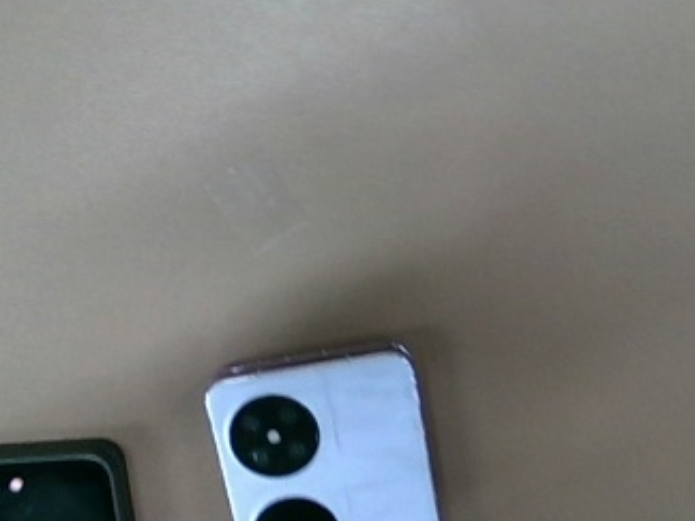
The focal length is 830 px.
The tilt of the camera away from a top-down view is 14 deg.
